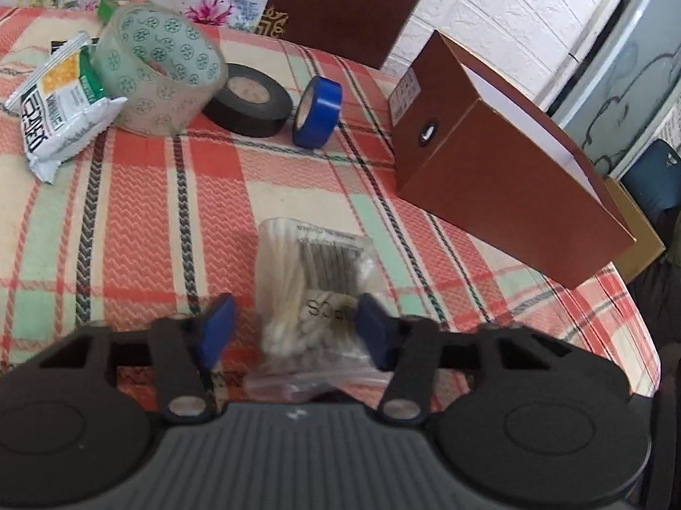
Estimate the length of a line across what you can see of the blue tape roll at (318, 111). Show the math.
Real span ~ 5.3 cm
Opposite edges: (306, 149), (330, 79)
Apparent span = sqrt((330 - 306)**2 + (149 - 79)**2) = 74 px
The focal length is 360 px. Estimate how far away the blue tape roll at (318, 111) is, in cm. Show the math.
Distance = focal length * real span / apparent span = 360 * 5.3 / 74 = 25.8 cm
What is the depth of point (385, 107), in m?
0.380
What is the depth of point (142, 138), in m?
0.201
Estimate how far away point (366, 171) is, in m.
0.281
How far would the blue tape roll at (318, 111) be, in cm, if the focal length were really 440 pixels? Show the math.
Distance = focal length * real span / apparent span = 440 * 5.3 / 74 = 31.5 cm
